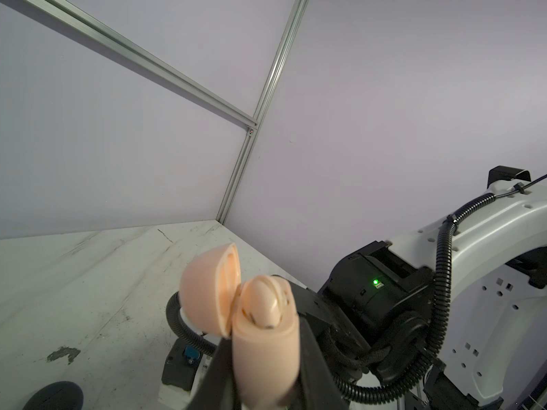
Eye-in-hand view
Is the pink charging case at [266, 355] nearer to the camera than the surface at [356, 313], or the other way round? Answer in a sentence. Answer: When the surface at [356, 313] and the pink charging case at [266, 355] are compared by distance to the camera, the closer is the pink charging case at [266, 355].
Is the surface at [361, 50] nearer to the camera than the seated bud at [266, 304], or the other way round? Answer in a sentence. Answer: When the seated bud at [266, 304] and the surface at [361, 50] are compared by distance to the camera, the closer is the seated bud at [266, 304].
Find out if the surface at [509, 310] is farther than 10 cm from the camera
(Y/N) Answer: Y
